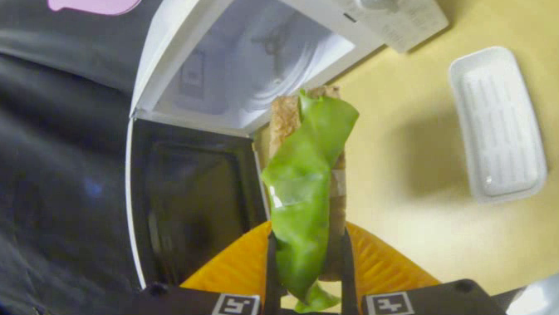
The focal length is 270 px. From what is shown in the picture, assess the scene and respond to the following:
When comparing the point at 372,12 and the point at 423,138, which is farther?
the point at 423,138

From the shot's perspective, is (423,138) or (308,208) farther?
(423,138)

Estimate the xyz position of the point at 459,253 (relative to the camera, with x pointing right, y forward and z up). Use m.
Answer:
(0.200, 0.236, -0.138)

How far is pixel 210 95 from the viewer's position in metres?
0.489

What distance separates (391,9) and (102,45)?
2.628 feet

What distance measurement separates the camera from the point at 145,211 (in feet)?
1.114

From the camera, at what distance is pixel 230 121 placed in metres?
0.476

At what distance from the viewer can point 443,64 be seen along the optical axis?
25.8cm

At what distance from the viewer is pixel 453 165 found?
25.4cm

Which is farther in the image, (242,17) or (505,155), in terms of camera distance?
(242,17)

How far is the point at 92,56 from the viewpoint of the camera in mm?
635

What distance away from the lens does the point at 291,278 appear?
10.9 centimetres

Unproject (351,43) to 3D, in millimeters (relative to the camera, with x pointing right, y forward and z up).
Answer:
(97, 315, 172)

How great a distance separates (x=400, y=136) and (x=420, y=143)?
0.096 ft

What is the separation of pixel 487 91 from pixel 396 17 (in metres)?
0.137

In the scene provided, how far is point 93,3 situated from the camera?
0.444 meters

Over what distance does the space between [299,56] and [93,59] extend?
2.362ft

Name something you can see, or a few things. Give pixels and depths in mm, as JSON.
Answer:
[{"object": "sandwich", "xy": [305, 183], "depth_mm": 117}, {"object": "microwave", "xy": [272, 16], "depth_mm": 455}]
